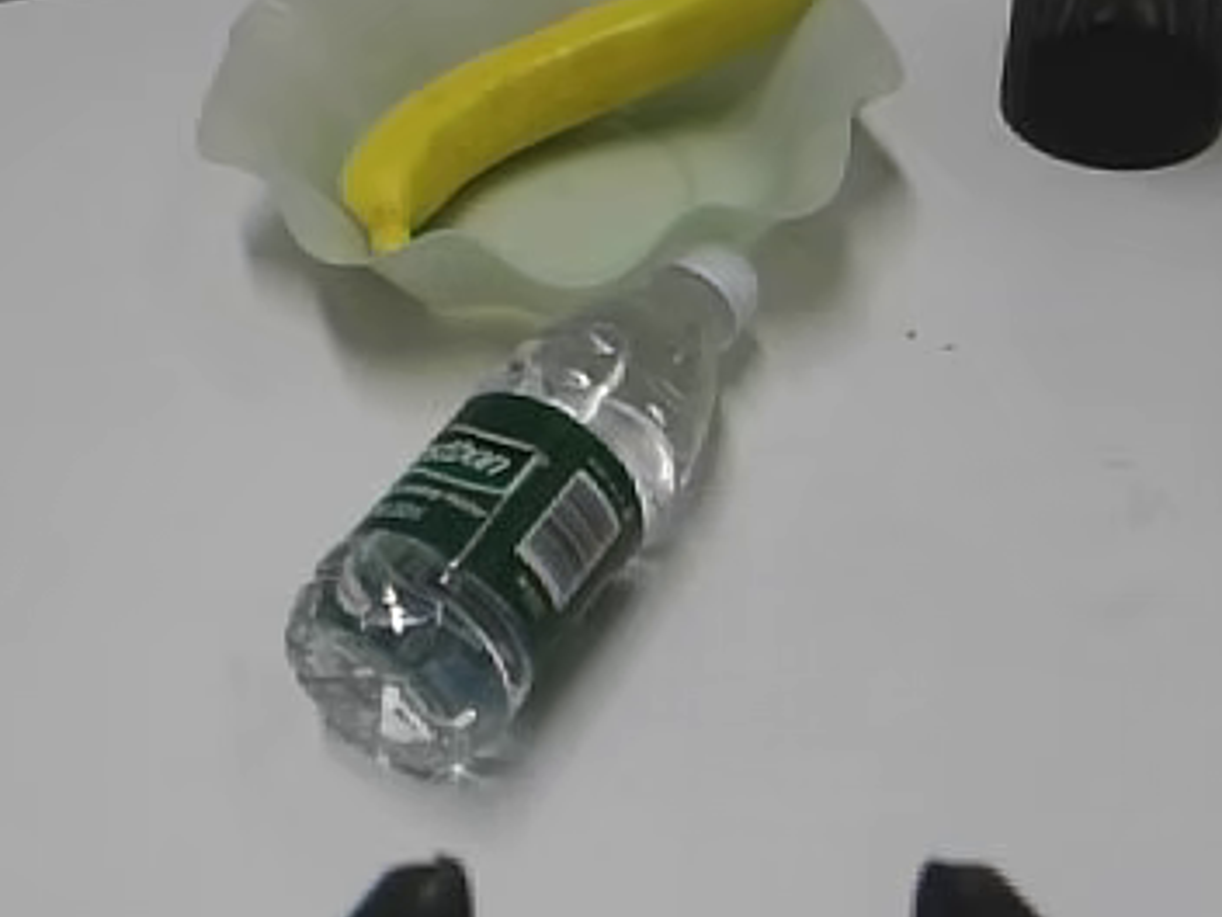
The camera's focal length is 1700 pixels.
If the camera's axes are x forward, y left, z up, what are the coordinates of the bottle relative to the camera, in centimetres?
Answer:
(37.9, 5.0, -2.2)
